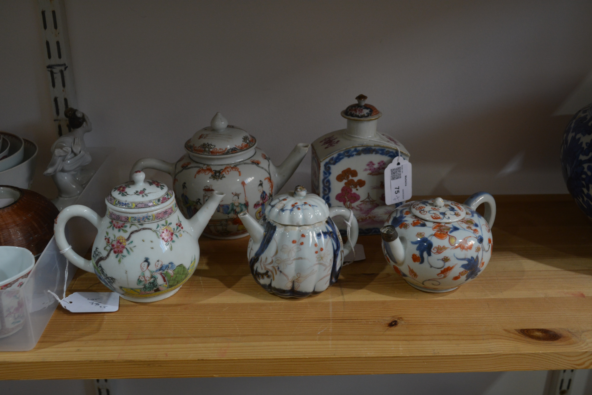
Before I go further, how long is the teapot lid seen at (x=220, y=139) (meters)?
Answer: 0.082m
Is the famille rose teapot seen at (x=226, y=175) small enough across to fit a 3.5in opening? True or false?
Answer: false
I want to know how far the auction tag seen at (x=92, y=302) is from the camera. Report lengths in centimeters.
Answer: 75.7cm
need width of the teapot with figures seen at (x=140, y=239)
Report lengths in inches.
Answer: 5.9in
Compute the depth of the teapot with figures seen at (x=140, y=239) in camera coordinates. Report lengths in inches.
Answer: 28.4in
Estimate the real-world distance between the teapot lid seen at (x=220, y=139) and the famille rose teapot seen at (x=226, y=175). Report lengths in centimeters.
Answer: 4.2cm
